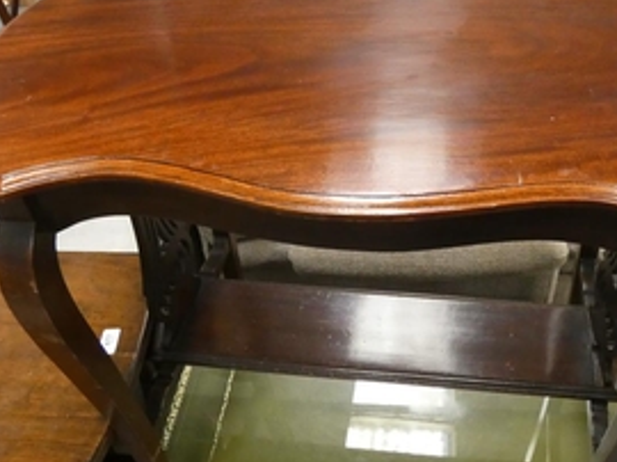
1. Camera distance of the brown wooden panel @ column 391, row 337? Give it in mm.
approximately 1090 millimetres
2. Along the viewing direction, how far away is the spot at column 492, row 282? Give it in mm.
approximately 1250 millimetres
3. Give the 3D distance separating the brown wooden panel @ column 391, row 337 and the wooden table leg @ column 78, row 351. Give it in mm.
approximately 377 millimetres
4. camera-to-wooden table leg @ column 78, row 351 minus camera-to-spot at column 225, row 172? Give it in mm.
approximately 145 millimetres
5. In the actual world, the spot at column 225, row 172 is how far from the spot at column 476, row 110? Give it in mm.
approximately 217 millimetres
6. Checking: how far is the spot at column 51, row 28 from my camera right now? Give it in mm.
approximately 853 millimetres
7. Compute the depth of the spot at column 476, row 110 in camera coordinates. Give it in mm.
approximately 761 millimetres
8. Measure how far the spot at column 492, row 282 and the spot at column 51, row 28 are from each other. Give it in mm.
approximately 676 millimetres
